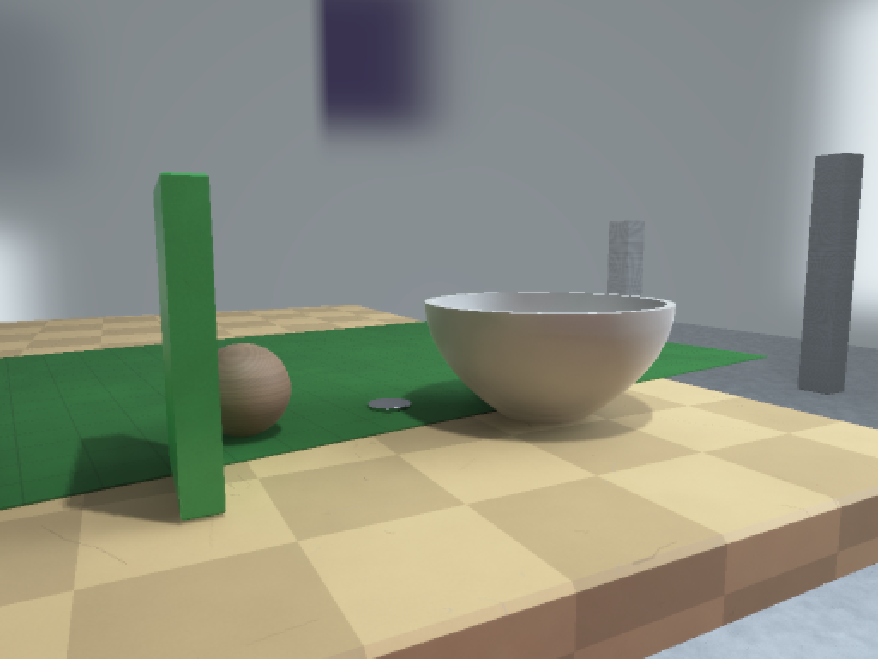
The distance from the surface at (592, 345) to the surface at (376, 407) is 0.115 m.
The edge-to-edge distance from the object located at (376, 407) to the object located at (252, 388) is 0.047 m.
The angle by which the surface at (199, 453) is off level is 90°.
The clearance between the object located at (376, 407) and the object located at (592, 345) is 0.029 m.
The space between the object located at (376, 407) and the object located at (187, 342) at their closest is 0.087 m.
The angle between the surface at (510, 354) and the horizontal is 67°.
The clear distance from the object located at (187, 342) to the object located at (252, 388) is 0.006 m.
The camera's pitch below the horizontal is 8°.
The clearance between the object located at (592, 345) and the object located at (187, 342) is 0.098 m.
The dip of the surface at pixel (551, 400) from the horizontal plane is 45°.
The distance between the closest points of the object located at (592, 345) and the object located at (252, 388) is 0.067 m.
